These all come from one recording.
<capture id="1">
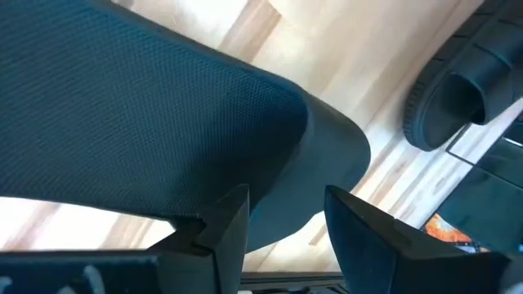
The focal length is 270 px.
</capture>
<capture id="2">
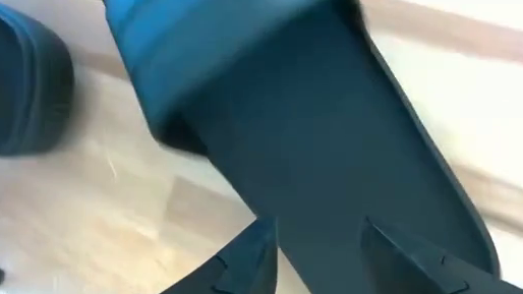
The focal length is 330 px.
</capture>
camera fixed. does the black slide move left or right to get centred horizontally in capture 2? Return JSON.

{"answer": "right"}

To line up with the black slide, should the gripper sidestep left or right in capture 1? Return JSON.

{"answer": "right"}

